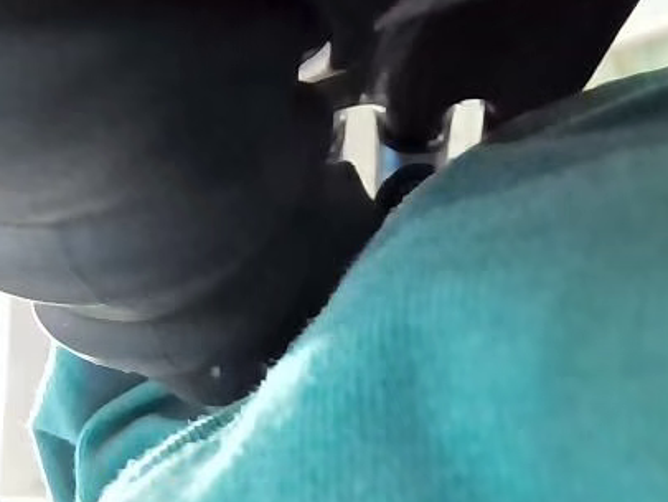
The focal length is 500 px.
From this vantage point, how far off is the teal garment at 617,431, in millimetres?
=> 34
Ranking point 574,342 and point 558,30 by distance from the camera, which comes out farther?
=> point 558,30
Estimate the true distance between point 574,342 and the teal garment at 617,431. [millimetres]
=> 7
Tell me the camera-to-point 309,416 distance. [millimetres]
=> 42
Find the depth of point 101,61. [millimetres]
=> 44
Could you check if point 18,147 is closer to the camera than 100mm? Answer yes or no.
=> Yes
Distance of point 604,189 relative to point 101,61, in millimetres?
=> 45
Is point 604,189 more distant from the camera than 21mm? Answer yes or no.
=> Yes
